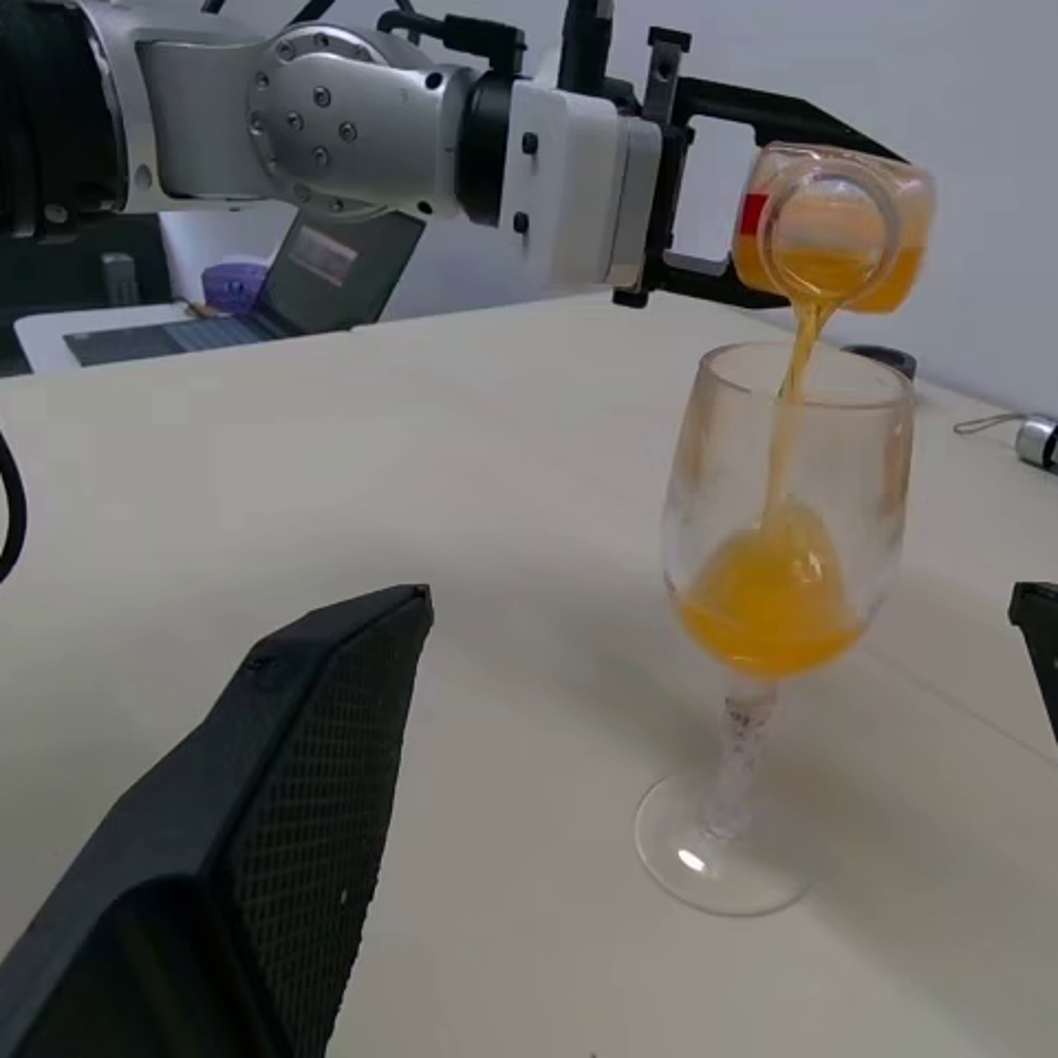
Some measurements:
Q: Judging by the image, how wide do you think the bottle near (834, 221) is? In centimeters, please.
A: roughly 5.1cm
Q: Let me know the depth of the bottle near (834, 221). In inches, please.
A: roughly 8.9in
